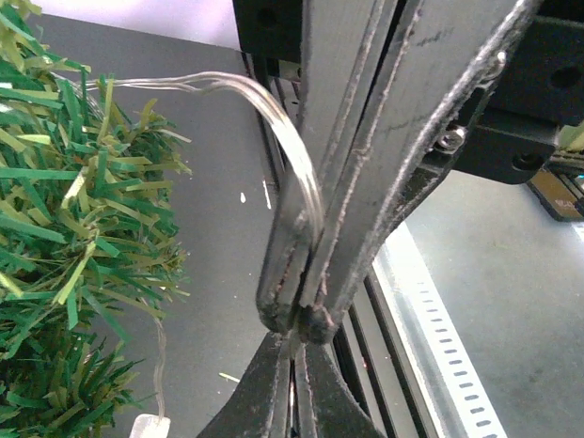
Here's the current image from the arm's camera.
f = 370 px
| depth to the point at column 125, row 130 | 10.6 cm. |
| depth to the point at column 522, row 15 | 6.1 cm. |
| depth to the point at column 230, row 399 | 6.0 cm. |
